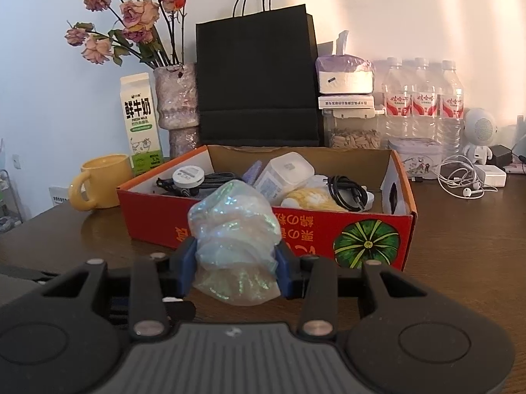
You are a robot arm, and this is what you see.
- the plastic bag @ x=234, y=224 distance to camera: 129 mm.
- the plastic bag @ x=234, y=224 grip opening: 38 mm.
